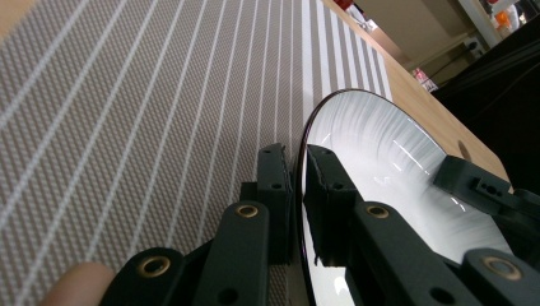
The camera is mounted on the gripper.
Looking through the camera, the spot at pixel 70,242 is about 9.2 cm away.
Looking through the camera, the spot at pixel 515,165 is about 113.1 cm away.
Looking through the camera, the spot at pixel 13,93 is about 9.6 cm away.
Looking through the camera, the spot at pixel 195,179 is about 12.9 cm away.
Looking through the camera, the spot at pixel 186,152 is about 13.1 cm away.
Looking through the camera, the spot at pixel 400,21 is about 170.2 cm away.
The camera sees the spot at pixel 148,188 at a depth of 11.4 cm.
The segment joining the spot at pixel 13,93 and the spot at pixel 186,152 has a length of 6.5 cm.
